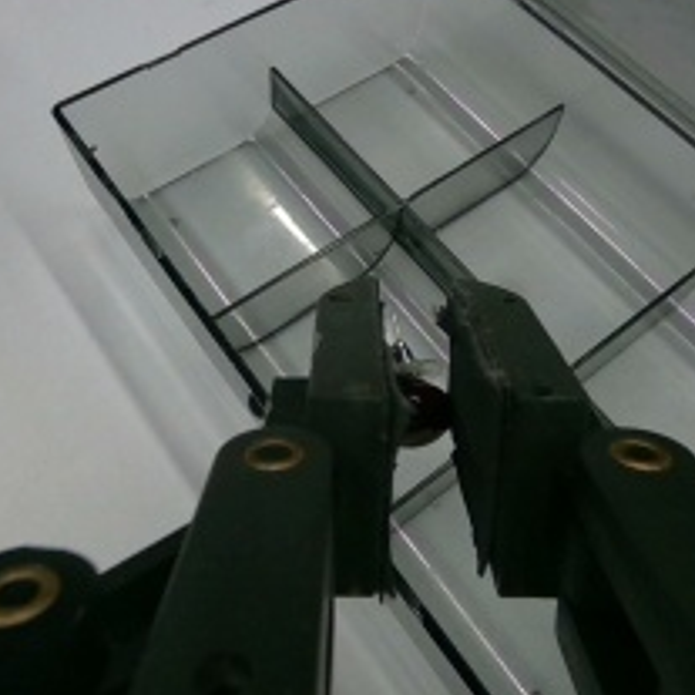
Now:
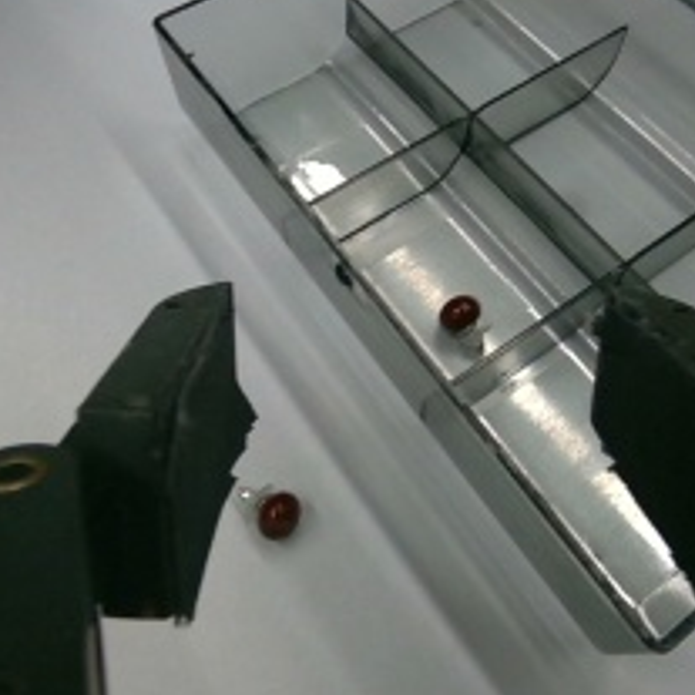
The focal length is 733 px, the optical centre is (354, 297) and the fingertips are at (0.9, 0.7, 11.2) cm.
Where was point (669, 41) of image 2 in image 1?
[609, 114]
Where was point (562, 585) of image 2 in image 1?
out of view
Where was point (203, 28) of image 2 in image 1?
[108, 114]
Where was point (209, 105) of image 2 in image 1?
[113, 205]
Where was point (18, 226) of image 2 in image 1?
out of view
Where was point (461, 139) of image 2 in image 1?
[392, 226]
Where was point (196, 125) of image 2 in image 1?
[106, 213]
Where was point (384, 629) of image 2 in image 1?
out of view
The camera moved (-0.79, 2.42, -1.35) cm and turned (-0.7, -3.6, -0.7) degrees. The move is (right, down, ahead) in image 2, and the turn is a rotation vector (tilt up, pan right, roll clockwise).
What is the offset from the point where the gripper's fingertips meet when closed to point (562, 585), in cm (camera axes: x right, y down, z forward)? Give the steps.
In image 1: out of view, so can't triangulate
Depth by eye ≈ 15.1 cm
Right of the camera = (x - centre x) · depth / focal length = (562 - 354) · 15.1 / 733 = 4.3 cm
Down from the camera = (y - centre y) · depth / focal length = (585 - 297) · 15.1 / 733 = 5.9 cm
Offset = (right, down, depth) - fingertips = (4.3, 5.9, 15.1) - (0.9, 0.7, 11.2) = (3.4, 5.2, 3.9) cm
Between the fingers? no
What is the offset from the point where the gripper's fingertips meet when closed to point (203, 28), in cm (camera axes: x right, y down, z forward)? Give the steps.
In image 1: (108, 114)
Lens distortion: small
Without the rotation = (108, 114) rotated by (0.7, 3.6, 0.7) degrees = (160, 105)
Disparity in y = 105 - 28 = 77 px
Pixels from centre = 105 - 297 = -192 px
Depth = (focal length · move down - pixels from centre · move ahead) / disparity = (733 · 2.42 - (-192) · (-1.35)) / 77 = (1773.86 - 259.2) / 77 = 1514.66 / 77 = 19.7 cm
Right of the camera = (x - centre x) · depth / focal length = (203 - 354) · 19.7 / 733 = -4.1 cm
Down from the camera = (y - centre y) · depth / focal length = (28 - 297) · 19.7 / 733 = -7.2 cm
Offset = (right, down, depth) - fingertips = (-4.1, -7.2, 19.7) - (0.9, 0.7, 11.2) = (-5.0, -7.9, 8.5) cm
Between the fingers? no
